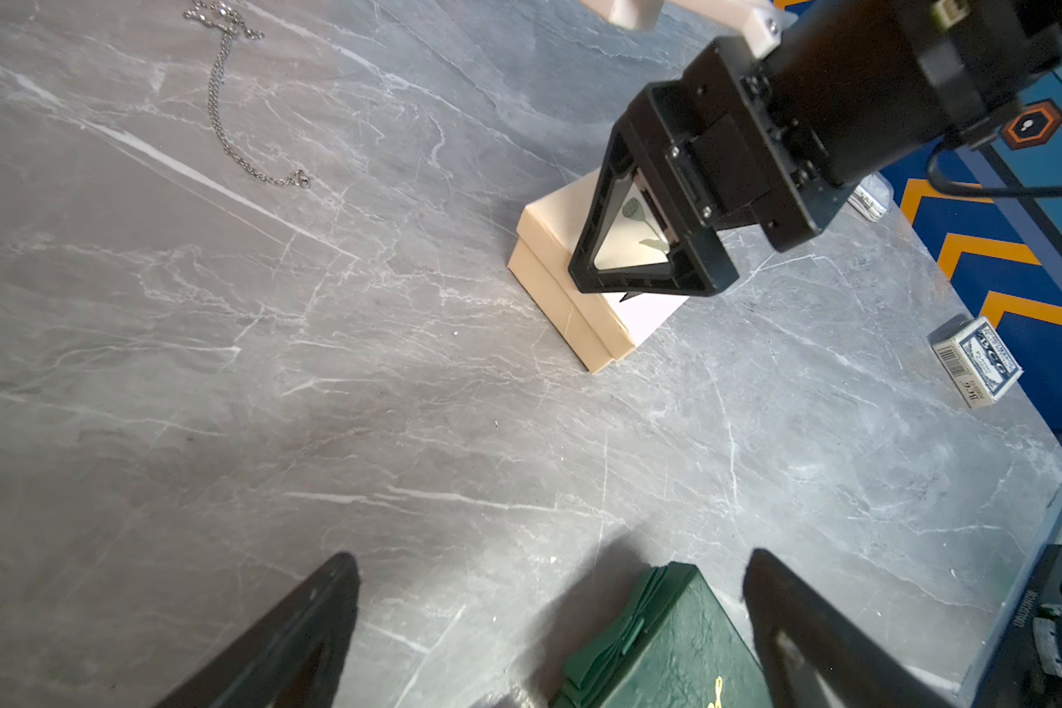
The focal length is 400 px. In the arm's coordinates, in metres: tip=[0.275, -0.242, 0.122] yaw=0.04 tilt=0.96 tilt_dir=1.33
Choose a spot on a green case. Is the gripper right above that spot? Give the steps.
Green case: pixel (655, 662)
Going straight down, the gripper lands at: (468, 558)
Gap right in the image ~ 0.075 m
Gap up in the image ~ -0.036 m
Image right, in the arm's axes = (cos(yaw), sin(yaw)) = (cos(0.04), sin(0.04)) = (0.999, 0.040)
Image up, in the arm's axes = (-sin(yaw), cos(yaw)) = (-0.040, 0.999)
Move = gap right * image right + gap up * image up = 0.075 * (0.999, 0.040) + (-0.036) * (-0.040, 0.999) = (0.076, -0.033) m
New position = tip + move = (0.275, -0.242) + (0.076, -0.033) = (0.351, -0.275) m
Distance to move = sqrt(0.076**2 + (-0.033)**2) = 0.083 m
Lined up (within 0.02 m)? 0.083 >= 0.02, so no
